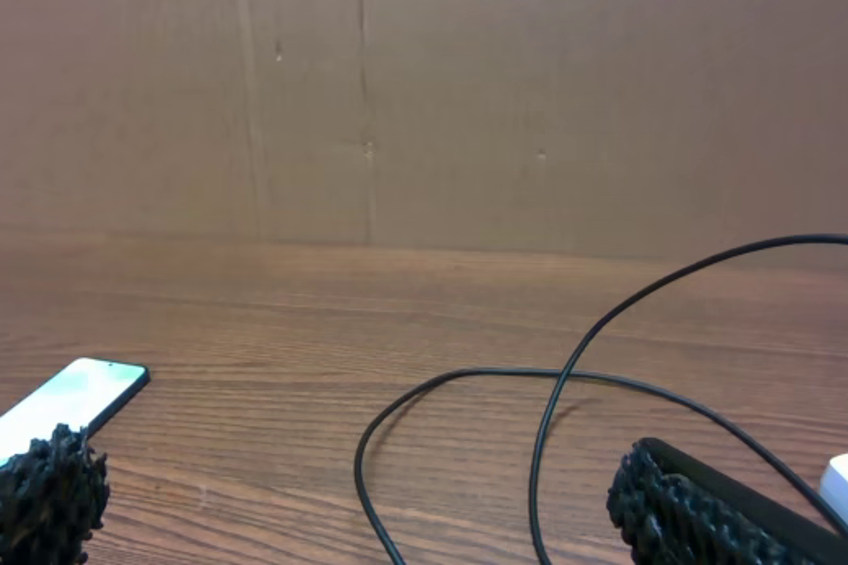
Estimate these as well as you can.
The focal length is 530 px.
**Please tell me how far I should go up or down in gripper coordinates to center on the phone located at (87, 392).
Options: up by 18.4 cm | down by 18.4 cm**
down by 18.4 cm

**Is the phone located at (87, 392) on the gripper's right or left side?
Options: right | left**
left

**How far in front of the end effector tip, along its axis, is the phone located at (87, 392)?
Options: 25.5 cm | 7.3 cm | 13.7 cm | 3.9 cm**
25.5 cm

